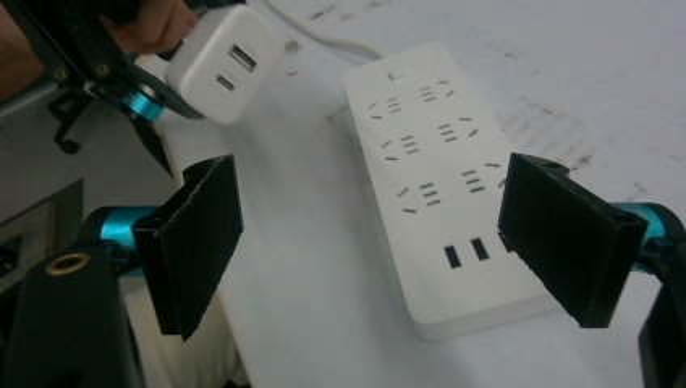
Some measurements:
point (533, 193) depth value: 9.3 centimeters.
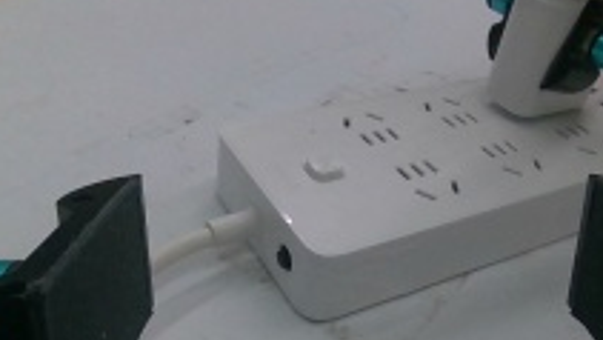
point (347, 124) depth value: 25.8 centimeters.
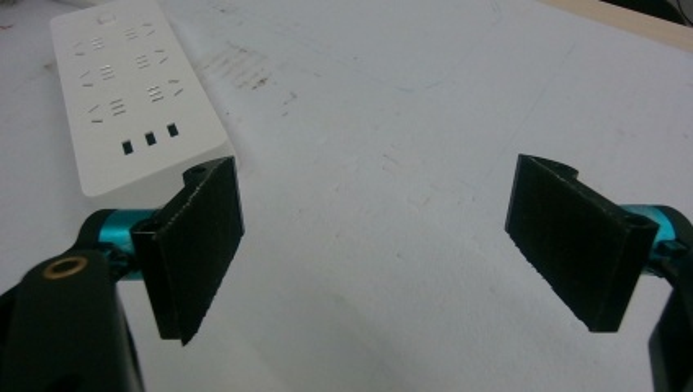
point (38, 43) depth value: 32.9 centimeters.
